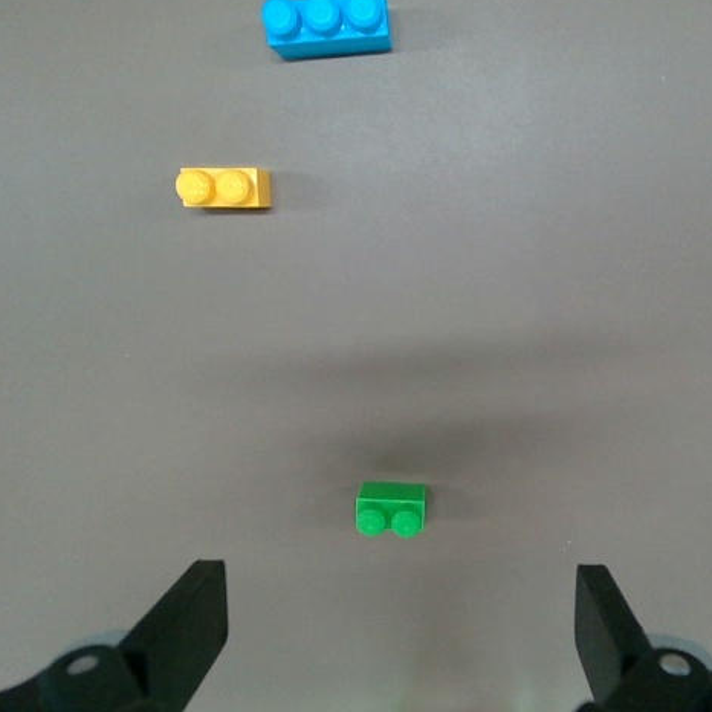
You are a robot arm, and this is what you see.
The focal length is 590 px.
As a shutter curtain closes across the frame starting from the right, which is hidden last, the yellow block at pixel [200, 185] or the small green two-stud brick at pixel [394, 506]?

the yellow block

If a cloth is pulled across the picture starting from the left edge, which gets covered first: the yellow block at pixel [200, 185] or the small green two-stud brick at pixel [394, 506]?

the yellow block

